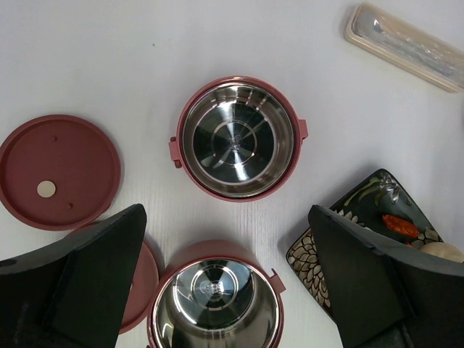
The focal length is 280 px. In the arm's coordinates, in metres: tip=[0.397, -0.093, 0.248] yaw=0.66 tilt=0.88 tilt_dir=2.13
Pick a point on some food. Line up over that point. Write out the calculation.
Food: at (394, 222)
Going straight down, the gripper lands at: (212, 195)
Error right in the picture: about 0.252 m
Error up in the picture: about -0.039 m
Picture right, in the arm's axes = (cos(yaw), sin(yaw)) = (cos(0.66), sin(0.66)) = (0.790, 0.613)
Picture up, in the arm's axes = (-sin(yaw), cos(yaw)) = (-0.613, 0.790)
Move = error right * picture right + error up * picture up = 0.252 * (0.790, 0.613) + (-0.039) * (-0.613, 0.790) = (0.223, 0.124) m
Target = tip + move = (0.397, -0.093) + (0.223, 0.124) = (0.620, 0.031) m
Length of the move = sqrt(0.223^2 + 0.124^2) = 0.255 m
Lined up before moving (within 0.02 m)? 0.255 >= 0.02, so no
